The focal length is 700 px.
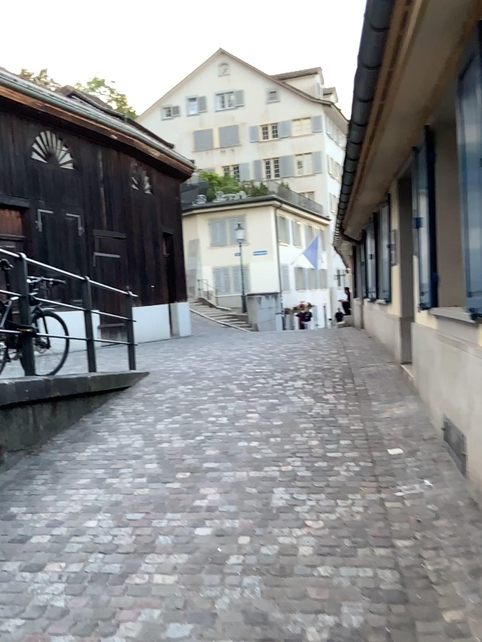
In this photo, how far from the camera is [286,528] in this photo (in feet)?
11.4

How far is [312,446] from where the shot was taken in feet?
16.2

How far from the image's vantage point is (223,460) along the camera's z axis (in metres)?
4.70

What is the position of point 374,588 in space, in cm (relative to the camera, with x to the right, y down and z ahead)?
(54, 109, 283)

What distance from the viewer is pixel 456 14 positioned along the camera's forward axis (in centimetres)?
324

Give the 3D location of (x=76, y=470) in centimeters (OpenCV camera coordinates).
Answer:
(-109, 99, 458)

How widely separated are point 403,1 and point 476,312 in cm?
144

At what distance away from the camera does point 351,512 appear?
363 cm

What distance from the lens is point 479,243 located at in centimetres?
311

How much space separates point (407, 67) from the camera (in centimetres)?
399

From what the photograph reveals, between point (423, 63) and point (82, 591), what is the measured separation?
3188 mm

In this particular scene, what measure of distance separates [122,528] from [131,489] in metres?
0.60

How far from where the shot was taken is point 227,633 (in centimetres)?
254

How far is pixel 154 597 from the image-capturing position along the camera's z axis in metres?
2.83

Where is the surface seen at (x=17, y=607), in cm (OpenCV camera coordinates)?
(-91, 117, 281)
